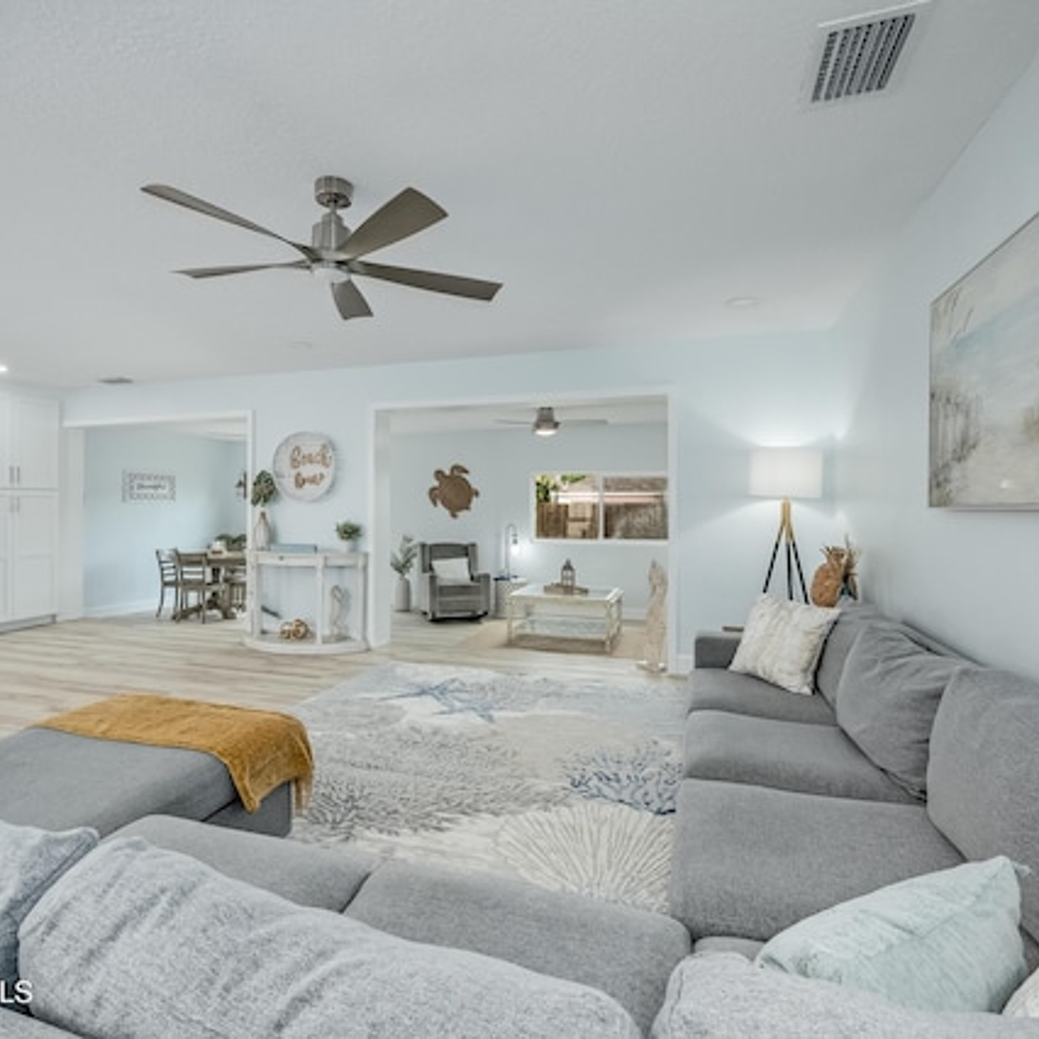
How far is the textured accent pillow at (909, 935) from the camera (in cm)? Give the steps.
Endpoints: (756, 955), (1023, 937)
True span ≈ 34.4 cm
Span in pixels = sqrt((1023 - 756)^2 + (955 - 937)^2) = 268 px
Focal length ≈ 650 px
Depth = focal length * true span / span in pixels = 650 * 34.4 / 268 = 83.4 cm
